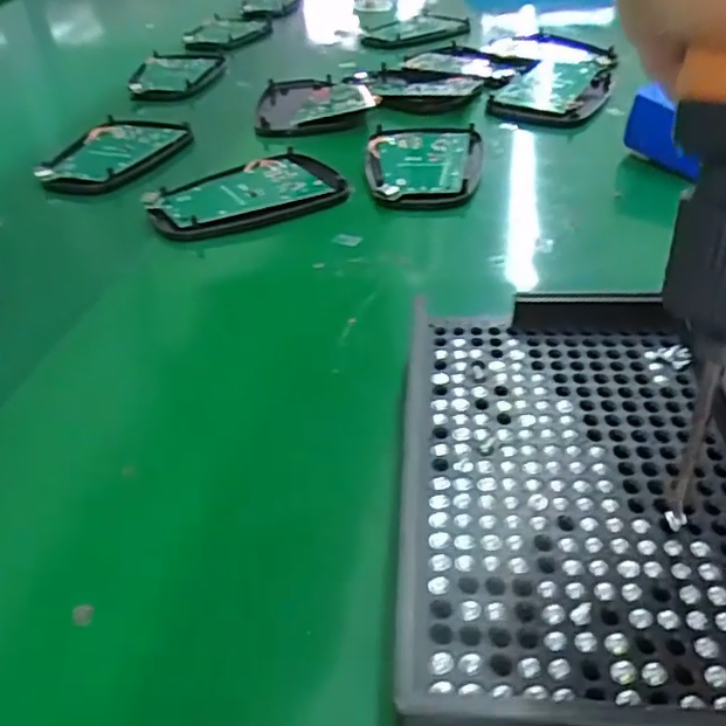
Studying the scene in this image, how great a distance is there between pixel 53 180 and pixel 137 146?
0.184 ft

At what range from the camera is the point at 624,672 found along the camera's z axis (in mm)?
133

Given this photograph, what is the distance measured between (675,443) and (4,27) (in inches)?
34.58

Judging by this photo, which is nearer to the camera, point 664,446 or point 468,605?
point 468,605

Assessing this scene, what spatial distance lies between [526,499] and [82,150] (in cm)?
34.9

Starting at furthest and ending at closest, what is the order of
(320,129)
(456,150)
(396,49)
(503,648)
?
(396,49)
(320,129)
(456,150)
(503,648)

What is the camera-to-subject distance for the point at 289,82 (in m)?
0.482

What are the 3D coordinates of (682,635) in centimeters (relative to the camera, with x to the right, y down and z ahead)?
(6.6, 5.6, 13.9)

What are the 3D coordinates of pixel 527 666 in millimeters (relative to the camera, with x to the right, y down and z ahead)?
(33, 61, 136)

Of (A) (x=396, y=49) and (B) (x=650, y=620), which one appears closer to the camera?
(B) (x=650, y=620)

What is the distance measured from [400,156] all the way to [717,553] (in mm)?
271

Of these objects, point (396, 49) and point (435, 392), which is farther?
point (396, 49)

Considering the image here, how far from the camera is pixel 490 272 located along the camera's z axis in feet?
1.194

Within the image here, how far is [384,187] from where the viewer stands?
0.326 meters

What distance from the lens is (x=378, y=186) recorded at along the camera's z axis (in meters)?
0.329

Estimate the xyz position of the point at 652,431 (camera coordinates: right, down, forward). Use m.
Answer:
(0.080, 0.019, 0.184)

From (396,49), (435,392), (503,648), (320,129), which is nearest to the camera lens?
(503,648)

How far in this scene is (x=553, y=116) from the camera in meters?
0.405

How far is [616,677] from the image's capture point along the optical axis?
133 mm

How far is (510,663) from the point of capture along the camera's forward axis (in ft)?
0.447

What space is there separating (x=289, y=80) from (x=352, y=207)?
0.662 ft

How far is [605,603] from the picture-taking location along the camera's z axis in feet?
0.477

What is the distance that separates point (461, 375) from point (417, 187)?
6.10 inches
